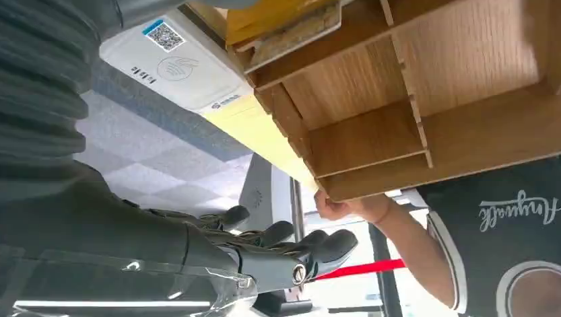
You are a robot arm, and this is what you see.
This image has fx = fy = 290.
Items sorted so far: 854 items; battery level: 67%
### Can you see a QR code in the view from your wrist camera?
Yes, there is a QR code on a white object.

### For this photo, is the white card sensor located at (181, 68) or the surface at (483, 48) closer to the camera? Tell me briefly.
The surface at (483, 48), I think.

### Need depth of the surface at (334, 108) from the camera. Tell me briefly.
Around 277 mm.

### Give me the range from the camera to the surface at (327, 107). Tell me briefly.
About 277 mm from the camera.

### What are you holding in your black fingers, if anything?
You don't appear to be holding anything in your black fingers.

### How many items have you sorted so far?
854 items

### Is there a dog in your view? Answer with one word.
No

